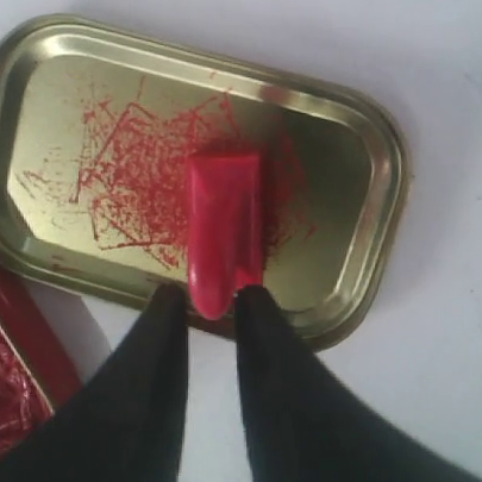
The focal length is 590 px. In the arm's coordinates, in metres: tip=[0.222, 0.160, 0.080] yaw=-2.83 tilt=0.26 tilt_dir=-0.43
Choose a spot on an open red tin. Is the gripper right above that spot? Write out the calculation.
Open red tin: pixel (33, 336)
Going straight down, the gripper lands at: (230, 306)
Error right in the image ≈ -0.072 m
Error up in the image ≈ -0.030 m
Image right, in the arm's axes = (cos(yaw), sin(yaw)) = (cos(-2.83), sin(-2.83)) = (-0.952, -0.307)
Image up, in the arm's axes = (-sin(yaw), cos(yaw)) = (0.307, -0.952)
Move = error right × image right + error up × image up = -0.072 × (-0.952, -0.307) + (-0.030) × (0.307, -0.952) = (0.059, 0.051) m
Target = tip + move = (0.222, 0.160) + (0.059, 0.051) = (0.281, 0.211) m
Distance to move = √(0.059² + 0.051²) = 0.078 m
Lined up (within 0.02 m)? 0.078 ≥ 0.02, so no
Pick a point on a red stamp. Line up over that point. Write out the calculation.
Red stamp: pixel (226, 221)
Going straight down, the gripper lands at: (230, 306)
Error right in the image ≈ -0.003 m
Error up in the image ≈ 0.019 m
Image right, in the arm's axes = (cos(yaw), sin(yaw)) = (cos(-2.83), sin(-2.83)) = (-0.952, -0.307)
Image up, in the arm's axes = (-sin(yaw), cos(yaw)) = (0.307, -0.952)
Move = error right × image right + error up × image up = -0.003 × (-0.952, -0.307) + 0.019 × (0.307, -0.952) = (0.009, -0.017) m
Target = tip + move = (0.222, 0.160) + (0.009, -0.017) = (0.231, 0.143) m
Distance to move = √(0.009² + (-0.017)²) = 0.019 m
Lined up already (within 0.02 m)? 0.019 < 0.02, so yes
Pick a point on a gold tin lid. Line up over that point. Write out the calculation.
Gold tin lid: pixel (51, 101)
Going straight down, the gripper lands at: (230, 306)
Error right in the image ≈ -0.067 m
Error up in the image ≈ 0.049 m
Image right, in the arm's axes = (cos(yaw), sin(yaw)) = (cos(-2.83), sin(-2.83)) = (-0.952, -0.307)
Image up, in the arm's axes = (-sin(yaw), cos(yaw)) = (0.307, -0.952)
Move = error right × image right + error up × image up = -0.067 × (-0.952, -0.307) + 0.049 × (0.307, -0.952) = (0.079, -0.026) m
Target = tip + move = (0.222, 0.160) + (0.079, -0.026) = (0.301, 0.134) m
Distance to move = √(0.079² + (-0.026)²) = 0.083 m
Lined up already (within 0.02 m)? 0.083 ≥ 0.02, so no
